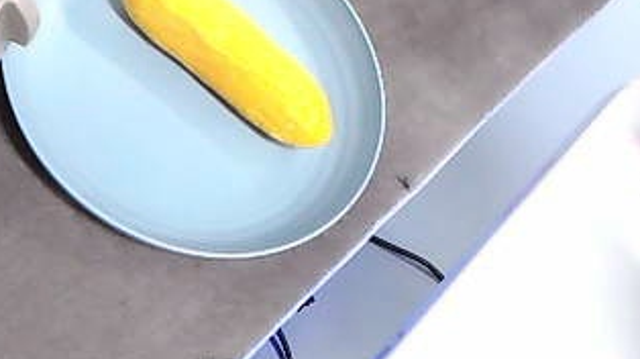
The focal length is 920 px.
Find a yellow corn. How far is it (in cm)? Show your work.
Position in the image: (184, 11)
Edges: (200, 79), (254, 23)
Size in the image = √((254 − 200)² + (79 − 23)²) = 78 px
True size ≈ 3.8 cm
Depth = focal length × true size ÷ size in the image = 920 × 3.8 ÷ 78 = 44.8 cm
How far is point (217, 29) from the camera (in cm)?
45.2
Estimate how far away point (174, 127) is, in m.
0.46
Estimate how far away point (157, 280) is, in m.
0.43
